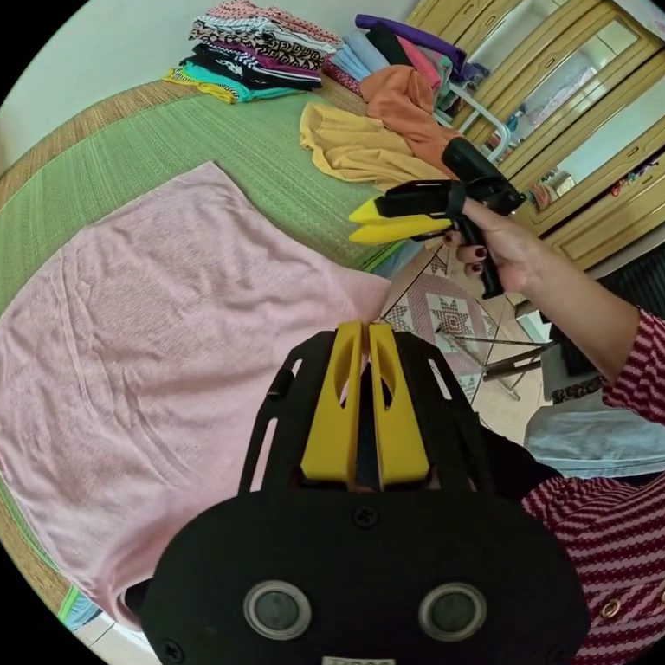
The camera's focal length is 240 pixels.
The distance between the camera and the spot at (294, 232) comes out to 346 mm.
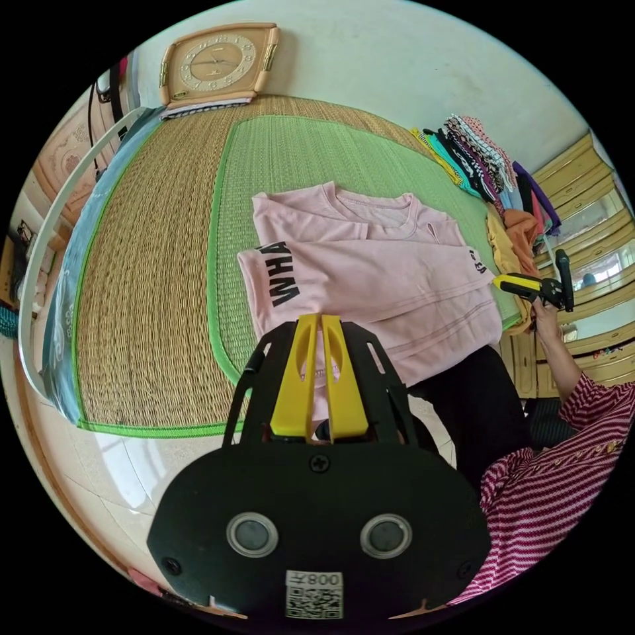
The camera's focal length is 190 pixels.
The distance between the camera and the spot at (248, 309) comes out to 224 mm.
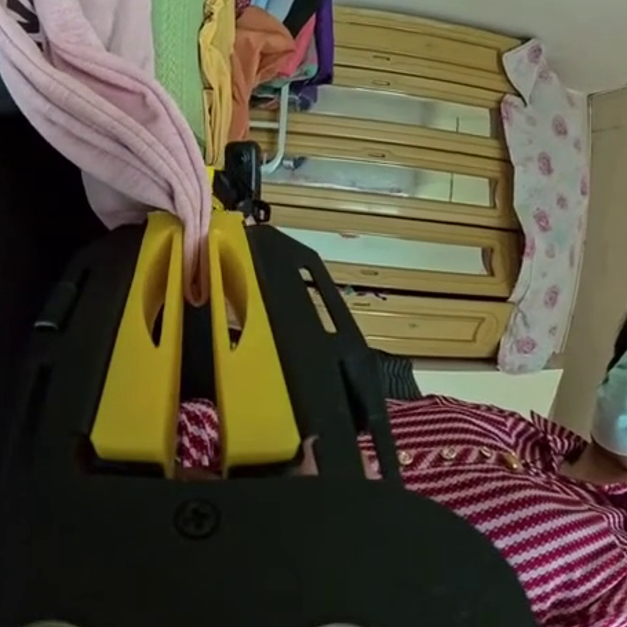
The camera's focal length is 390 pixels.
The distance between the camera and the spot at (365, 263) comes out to 1997 mm.
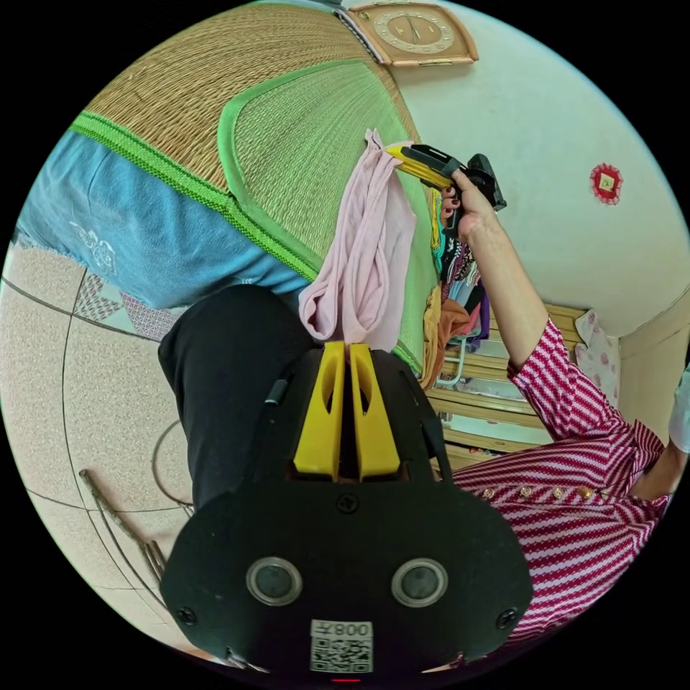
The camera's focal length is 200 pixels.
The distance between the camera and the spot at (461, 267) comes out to 884 mm.
